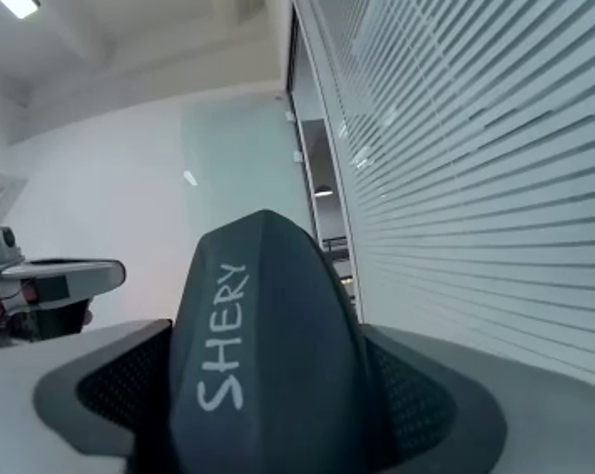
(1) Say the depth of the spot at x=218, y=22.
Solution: 1.86 meters.
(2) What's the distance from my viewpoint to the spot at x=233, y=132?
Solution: 1.77 meters.
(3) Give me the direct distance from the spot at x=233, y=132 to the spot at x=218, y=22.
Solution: 1.33 meters.
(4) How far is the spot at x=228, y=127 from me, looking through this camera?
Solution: 1.77 meters.
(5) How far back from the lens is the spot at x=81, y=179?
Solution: 1.71 meters.
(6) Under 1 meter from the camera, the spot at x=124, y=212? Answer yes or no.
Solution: No.
